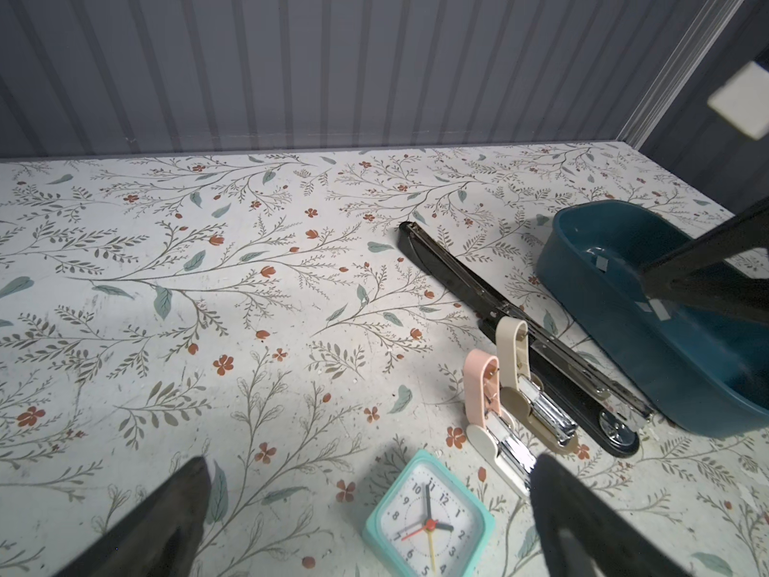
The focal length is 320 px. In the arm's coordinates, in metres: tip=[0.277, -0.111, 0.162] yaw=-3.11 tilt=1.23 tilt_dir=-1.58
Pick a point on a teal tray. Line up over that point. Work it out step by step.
Teal tray: at (631, 359)
Going straight down, the gripper lands at: (342, 554)
Gap right in the image ≈ 0.263 m
Gap up in the image ≈ 0.134 m
Image right, in the arm's axes = (cos(yaw), sin(yaw)) = (cos(-3.11), sin(-3.11)) = (-1.000, -0.032)
Image up, in the arm's axes = (-sin(yaw), cos(yaw)) = (0.032, -1.000)
Move = gap right × image right + gap up × image up = 0.263 × (-1.000, -0.032) + 0.134 × (0.032, -1.000) = (-0.259, -0.142) m
Goal = tip + move = (0.277, -0.111) + (-0.259, -0.142) = (0.018, -0.253) m
Length of the move = √((-0.259)² + (-0.142)²) = 0.295 m
Already lined up (within 0.02 m)? 0.295 ≥ 0.02, so no
